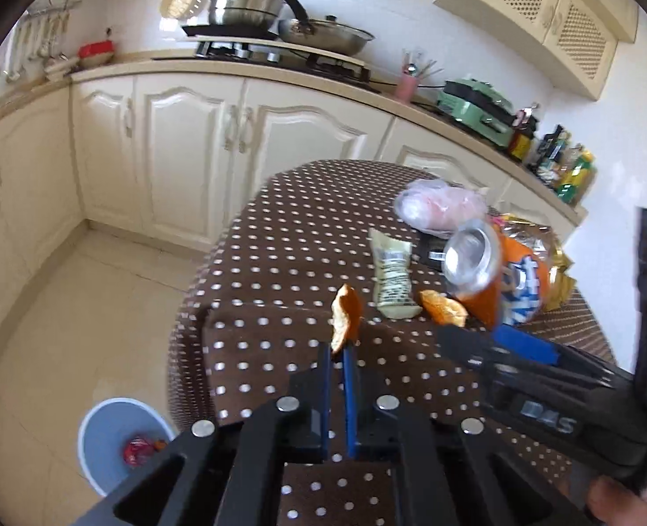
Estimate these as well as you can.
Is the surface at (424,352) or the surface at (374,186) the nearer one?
Of the surface at (424,352) and the surface at (374,186), the camera is closer to the surface at (424,352).

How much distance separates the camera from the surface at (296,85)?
From the viewpoint of this photo, the surface at (296,85) is 60 cm away.

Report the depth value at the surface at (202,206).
Along the camera's viewing axis, the surface at (202,206) is 87 cm out.

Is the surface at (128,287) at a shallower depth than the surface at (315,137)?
No

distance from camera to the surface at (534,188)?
In camera coordinates, the surface at (534,188) has a depth of 67 cm.

